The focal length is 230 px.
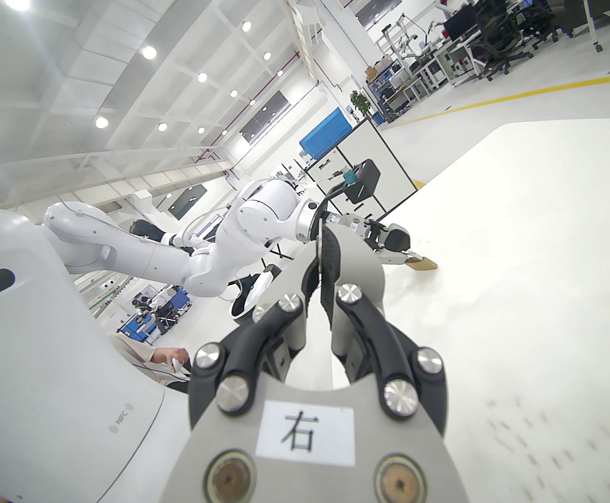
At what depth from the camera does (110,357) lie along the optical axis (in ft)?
1.026

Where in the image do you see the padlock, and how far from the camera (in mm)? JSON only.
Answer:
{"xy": [421, 262], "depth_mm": 366}

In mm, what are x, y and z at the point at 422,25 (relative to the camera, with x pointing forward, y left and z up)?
(4374, -2292, 4327)

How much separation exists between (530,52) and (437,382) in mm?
4534

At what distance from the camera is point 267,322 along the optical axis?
8.0cm

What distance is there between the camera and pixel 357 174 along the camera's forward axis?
324 millimetres

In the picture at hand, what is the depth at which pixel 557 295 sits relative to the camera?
21.0 cm

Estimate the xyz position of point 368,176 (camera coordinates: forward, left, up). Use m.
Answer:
(0.320, -0.084, 0.088)

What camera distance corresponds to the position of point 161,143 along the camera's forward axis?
4.720 meters

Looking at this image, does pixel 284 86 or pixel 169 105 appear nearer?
pixel 169 105

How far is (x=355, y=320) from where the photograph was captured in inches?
3.21

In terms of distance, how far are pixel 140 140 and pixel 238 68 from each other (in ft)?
8.073

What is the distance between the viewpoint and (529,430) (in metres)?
0.155

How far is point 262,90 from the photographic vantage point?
557.8 centimetres

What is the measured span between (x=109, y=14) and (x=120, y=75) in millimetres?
877

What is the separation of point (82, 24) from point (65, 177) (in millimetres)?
2439

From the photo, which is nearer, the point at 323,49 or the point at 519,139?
the point at 519,139

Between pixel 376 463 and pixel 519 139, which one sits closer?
pixel 376 463
